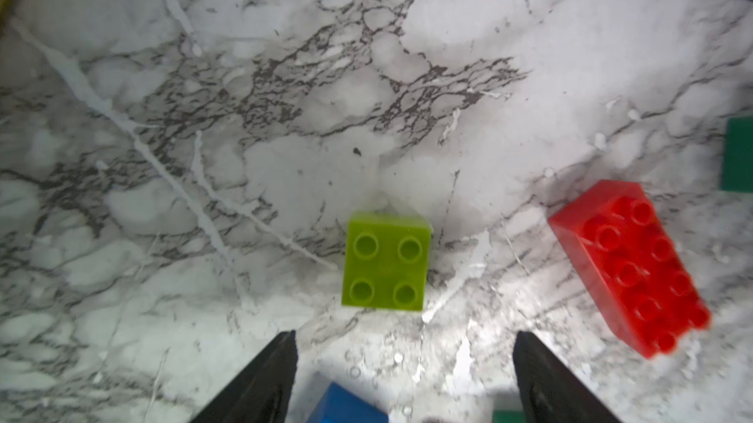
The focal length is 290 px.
Prompt: On which side, left or right, of the fingers is the blue brick at (342, 415)?
Response: left

Prompt: How far are the tips of the gripper jaws from the lime brick at (387, 241) in centimeters? Round it. Spell it out.
Response: three centimetres

Prompt: Measure how far the blue brick at (342, 415) sits above or below the gripper's centerline in the wrist view. Report lengths in centimeters. Round it. Spell it out.
Response: down by four centimetres

